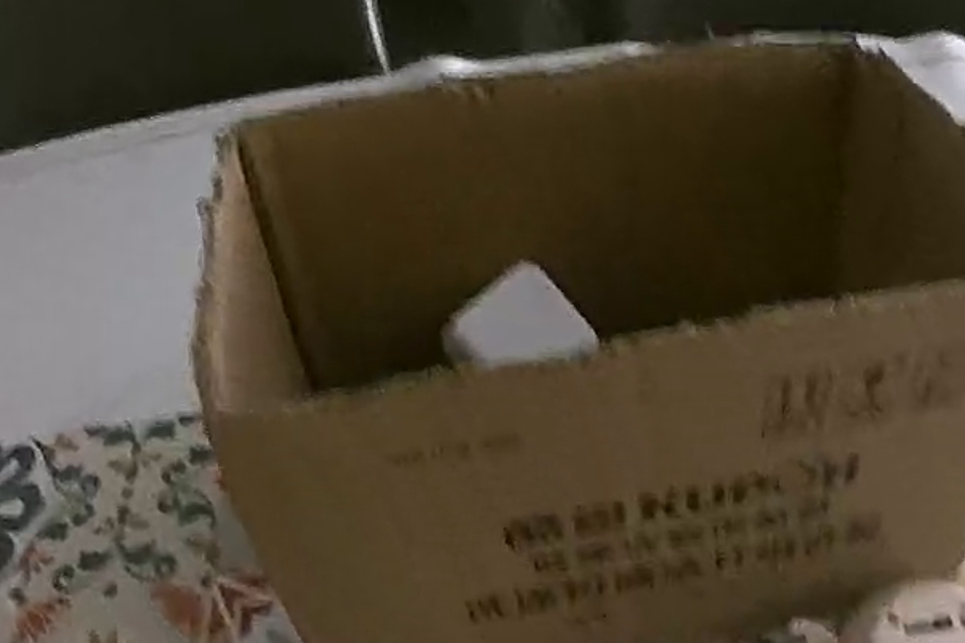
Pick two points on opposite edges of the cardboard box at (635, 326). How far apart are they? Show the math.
Actual span ≈ 20.1 cm
Endpoints: (581, 68), (701, 639)
Apparent span = √((701 - 581)² + (639 - 68)²) = 583 px
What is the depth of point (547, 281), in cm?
36.1
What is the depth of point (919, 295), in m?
0.233
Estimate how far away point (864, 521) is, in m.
0.303
